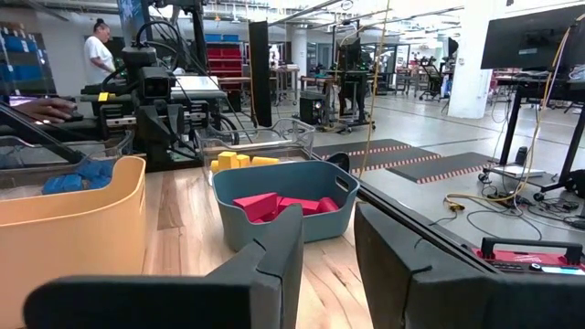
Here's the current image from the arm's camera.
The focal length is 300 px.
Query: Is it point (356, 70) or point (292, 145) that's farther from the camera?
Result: Point (356, 70)
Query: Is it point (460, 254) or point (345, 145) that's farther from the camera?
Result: Point (345, 145)
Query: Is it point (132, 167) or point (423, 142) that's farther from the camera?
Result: Point (423, 142)
